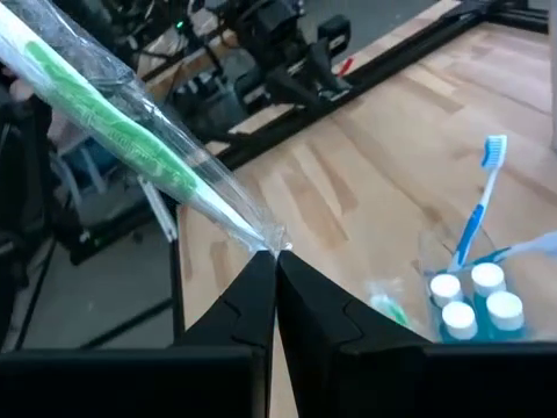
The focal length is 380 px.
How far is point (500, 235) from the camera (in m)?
0.421
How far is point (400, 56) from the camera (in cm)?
76.2
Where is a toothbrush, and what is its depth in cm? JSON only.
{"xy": [496, 144], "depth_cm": 32.7}
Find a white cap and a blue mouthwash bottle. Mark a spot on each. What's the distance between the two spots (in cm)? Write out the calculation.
White cap: pixel (504, 302), depth: about 28.2 cm
Blue mouthwash bottle: pixel (487, 274), depth: about 30.2 cm
Offset across the image: about 1.7 cm
Depth offset = 30.2 - 28.2 = 2.0 cm
Distance = sqrt(offset across the image^2 + depth offset^2) = sqrt(1.7^2 + 2.0^2) = 2.6 cm
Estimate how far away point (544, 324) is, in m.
0.342
